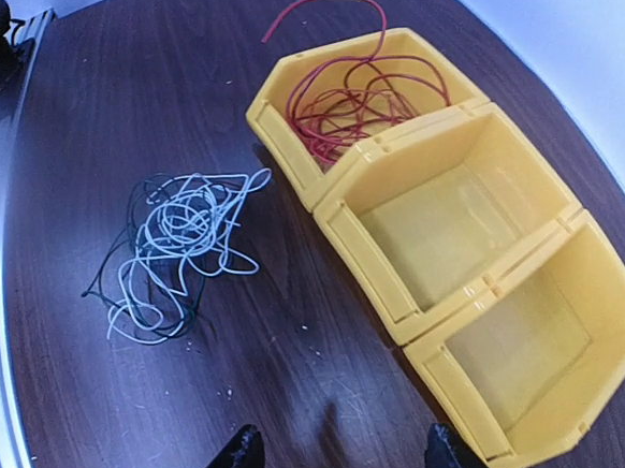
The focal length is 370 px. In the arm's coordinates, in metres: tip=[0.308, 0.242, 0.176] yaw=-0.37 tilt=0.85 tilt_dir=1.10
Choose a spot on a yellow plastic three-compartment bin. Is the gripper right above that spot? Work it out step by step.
Yellow plastic three-compartment bin: pixel (511, 305)
Spot straight below the gripper: (320, 421)
Error right in the image ~ 0.164 m
Error up in the image ~ 0.086 m
Image right, in the arm's axes = (cos(yaw), sin(yaw)) = (cos(-0.37), sin(-0.37)) = (0.932, -0.362)
Image up, in the arm's axes = (-sin(yaw), cos(yaw)) = (0.362, 0.932)
Move = error right * image right + error up * image up = 0.164 * (0.932, -0.362) + 0.086 * (0.362, 0.932) = (0.184, 0.021) m
New position = tip + move = (0.308, 0.242) + (0.184, 0.021) = (0.492, 0.263) m
Length of the move = sqrt(0.184**2 + 0.021**2) = 0.185 m
Lined up (within 0.02 m)? 0.185 >= 0.02, so no
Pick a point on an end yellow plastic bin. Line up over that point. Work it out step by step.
End yellow plastic bin: pixel (525, 366)
Spot straight below the gripper: (320, 421)
Error right in the image ~ 0.171 m
Error up in the image ~ 0.032 m
Image right, in the arm's axes = (cos(yaw), sin(yaw)) = (cos(-0.37), sin(-0.37)) = (0.932, -0.362)
Image up, in the arm's axes = (-sin(yaw), cos(yaw)) = (0.362, 0.932)
Move = error right * image right + error up * image up = 0.171 * (0.932, -0.362) + 0.032 * (0.362, 0.932) = (0.171, -0.032) m
New position = tip + move = (0.308, 0.242) + (0.171, -0.032) = (0.479, 0.210) m
Length of the move = sqrt(0.171**2 + (-0.032)**2) = 0.174 m
Lined up to begin with (within 0.02 m)? 0.174 >= 0.02, so no
